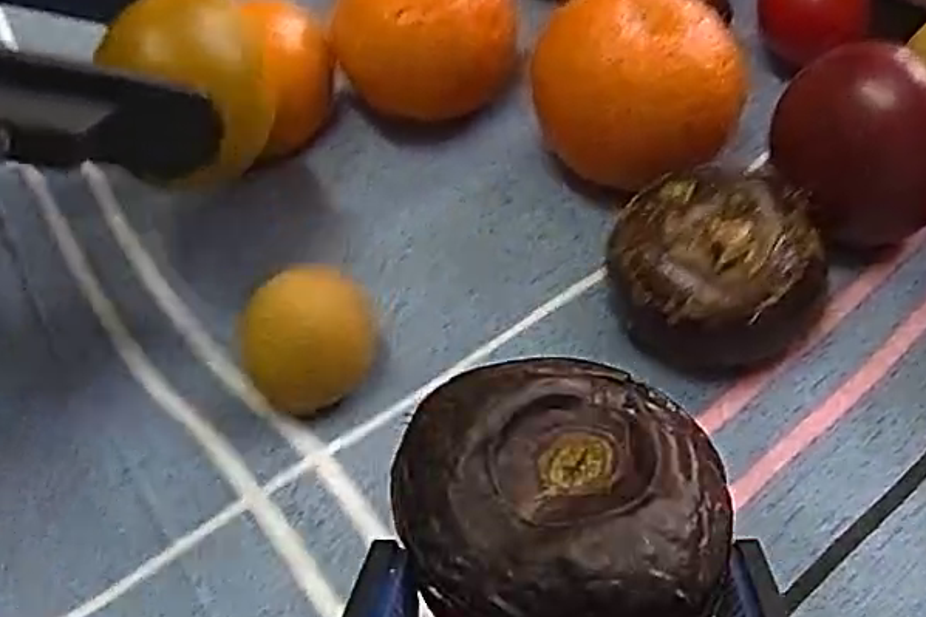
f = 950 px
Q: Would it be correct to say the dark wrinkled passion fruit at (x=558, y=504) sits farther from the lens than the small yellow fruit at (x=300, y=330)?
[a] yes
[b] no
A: [b]
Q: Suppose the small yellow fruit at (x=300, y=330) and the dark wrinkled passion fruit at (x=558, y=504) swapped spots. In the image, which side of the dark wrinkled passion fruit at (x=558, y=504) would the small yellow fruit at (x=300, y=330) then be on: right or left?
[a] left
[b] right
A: [b]
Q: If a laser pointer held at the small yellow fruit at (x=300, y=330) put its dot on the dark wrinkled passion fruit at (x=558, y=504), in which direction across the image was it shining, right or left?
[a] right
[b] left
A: [a]
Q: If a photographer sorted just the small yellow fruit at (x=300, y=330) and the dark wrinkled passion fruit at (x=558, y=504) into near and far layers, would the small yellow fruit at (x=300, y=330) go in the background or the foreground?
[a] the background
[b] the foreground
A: [a]
